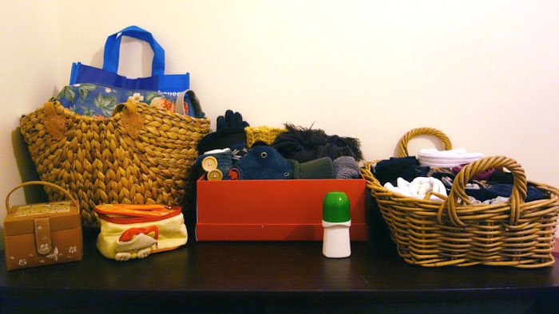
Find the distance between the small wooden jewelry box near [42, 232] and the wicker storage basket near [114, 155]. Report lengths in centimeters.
Around 19.6 cm.
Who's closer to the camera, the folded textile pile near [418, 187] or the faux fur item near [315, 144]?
The folded textile pile.
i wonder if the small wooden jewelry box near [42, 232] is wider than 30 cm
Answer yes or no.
No.
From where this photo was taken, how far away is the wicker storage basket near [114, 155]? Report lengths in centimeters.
Around 86.2 cm.
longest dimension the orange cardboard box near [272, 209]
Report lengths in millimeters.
Around 328 mm.
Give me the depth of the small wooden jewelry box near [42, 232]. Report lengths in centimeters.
Around 74.2 cm.
